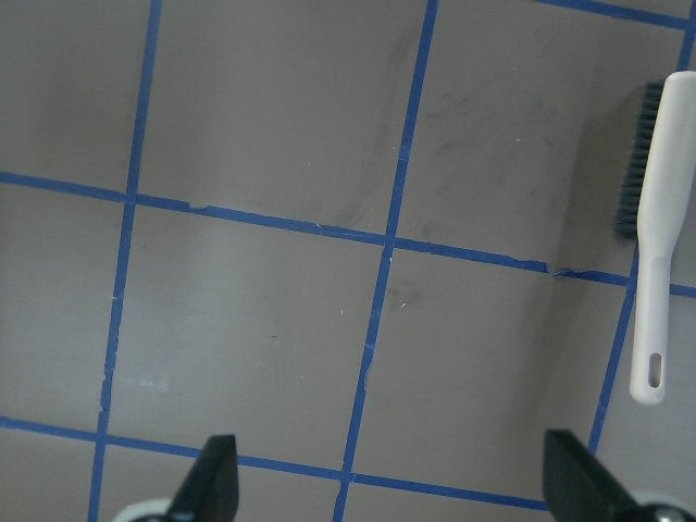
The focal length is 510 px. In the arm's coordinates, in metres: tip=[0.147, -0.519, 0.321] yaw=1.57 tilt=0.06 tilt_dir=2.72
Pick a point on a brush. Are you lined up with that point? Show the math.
Brush: pixel (659, 230)
Where the gripper would land: (358, 306)
Gap right in the image ≈ 0.249 m
Gap up in the image ≈ 0.067 m
Image right, in the arm's axes = (cos(yaw), sin(yaw)) = (cos(1.57), sin(1.57)) = (0.001, 1.000)
Image up, in the arm's axes = (-sin(yaw), cos(yaw)) = (-1.000, 0.001)
Move = gap right × image right + gap up × image up = 0.249 × (0.001, 1.000) + 0.067 × (-1.000, 0.001) = (-0.067, 0.249) m
Target = tip + move = (0.147, -0.519) + (-0.067, 0.249) = (0.080, -0.270) m
Distance to move = √((-0.067)² + 0.249²) = 0.258 m
Lined up (within 0.02 m)? 0.258 ≥ 0.02, so no
